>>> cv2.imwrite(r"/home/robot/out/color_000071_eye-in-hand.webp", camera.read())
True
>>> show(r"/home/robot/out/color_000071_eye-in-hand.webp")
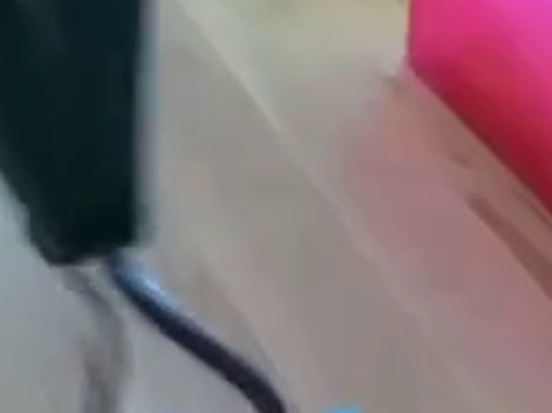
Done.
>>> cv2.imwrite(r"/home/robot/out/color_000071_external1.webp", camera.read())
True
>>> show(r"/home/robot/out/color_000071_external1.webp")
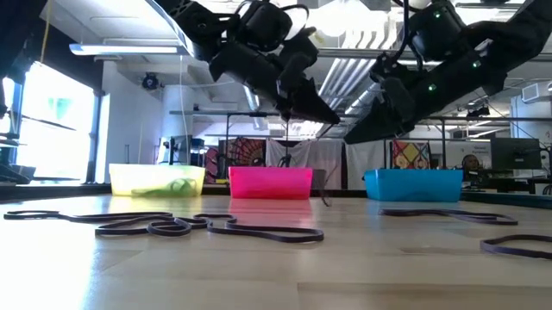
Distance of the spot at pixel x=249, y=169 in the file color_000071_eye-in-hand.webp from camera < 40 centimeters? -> Yep.
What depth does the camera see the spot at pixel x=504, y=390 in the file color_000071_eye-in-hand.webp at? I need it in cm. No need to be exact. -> 25 centimeters.
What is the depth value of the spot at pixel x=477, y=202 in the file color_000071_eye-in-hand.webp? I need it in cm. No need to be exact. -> 31 centimeters.
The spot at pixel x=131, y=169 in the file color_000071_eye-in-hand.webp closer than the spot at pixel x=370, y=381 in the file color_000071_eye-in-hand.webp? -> Yep.
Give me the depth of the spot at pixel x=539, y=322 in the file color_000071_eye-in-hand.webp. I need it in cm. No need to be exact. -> 27 centimeters.
